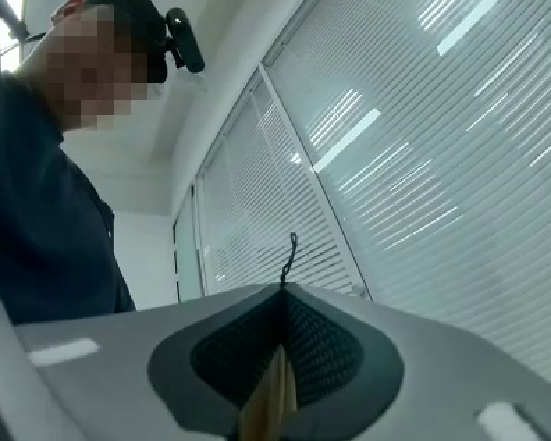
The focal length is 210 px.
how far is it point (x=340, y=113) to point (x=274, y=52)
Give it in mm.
The Euclidean distance from point (x=340, y=113) to point (x=274, y=52) measures 650 millimetres.
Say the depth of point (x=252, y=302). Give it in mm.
The estimated depth of point (x=252, y=302) from the camera is 90 millimetres.
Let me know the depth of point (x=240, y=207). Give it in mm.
Measured from the camera, point (x=240, y=207) is 1090 millimetres away.
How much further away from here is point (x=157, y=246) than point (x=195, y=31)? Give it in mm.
Along the optical axis, point (x=157, y=246) lies beyond point (x=195, y=31) by 836 millimetres.
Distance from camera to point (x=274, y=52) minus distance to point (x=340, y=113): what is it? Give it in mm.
Point (x=274, y=52) sits deeper in the scene than point (x=340, y=113), by 291 millimetres.
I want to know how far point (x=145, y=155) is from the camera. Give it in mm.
The estimated depth of point (x=145, y=155) from the camera is 2460 millimetres.
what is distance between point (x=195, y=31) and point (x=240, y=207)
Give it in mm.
The segment joining point (x=195, y=31) and point (x=240, y=207) has a length of 1760 millimetres.
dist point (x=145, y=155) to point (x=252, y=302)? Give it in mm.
Point (x=252, y=302) lies at a distance from point (x=145, y=155) of about 3059 millimetres.
